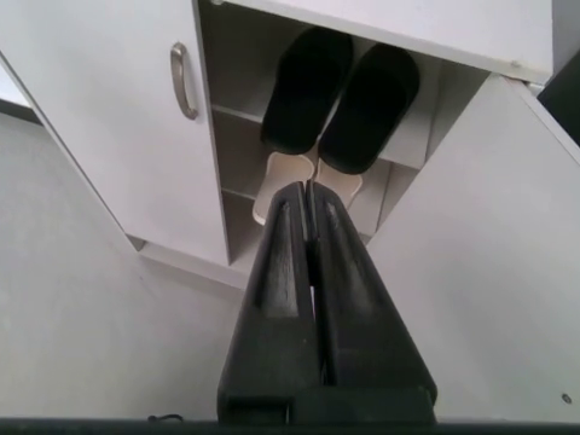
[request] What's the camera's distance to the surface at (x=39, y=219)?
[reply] 1264 millimetres
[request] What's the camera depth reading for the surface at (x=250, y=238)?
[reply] 1007 millimetres
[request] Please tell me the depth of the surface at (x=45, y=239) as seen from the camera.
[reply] 1228 millimetres
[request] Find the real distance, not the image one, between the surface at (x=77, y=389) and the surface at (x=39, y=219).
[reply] 572 millimetres
